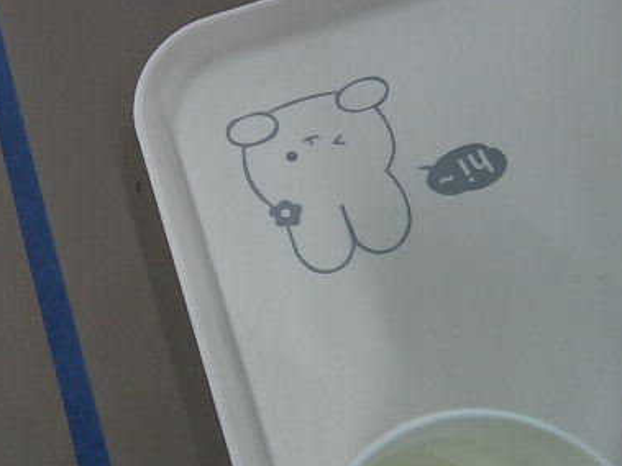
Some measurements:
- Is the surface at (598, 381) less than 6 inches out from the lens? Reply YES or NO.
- NO
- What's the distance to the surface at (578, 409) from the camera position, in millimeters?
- I'd estimate 247 millimeters.
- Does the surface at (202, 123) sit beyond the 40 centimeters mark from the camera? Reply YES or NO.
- NO
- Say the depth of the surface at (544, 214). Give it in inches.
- Estimated at 10.3 inches.
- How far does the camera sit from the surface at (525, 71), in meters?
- Maybe 0.276 meters.
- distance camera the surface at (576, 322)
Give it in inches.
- Close to 10.0 inches.
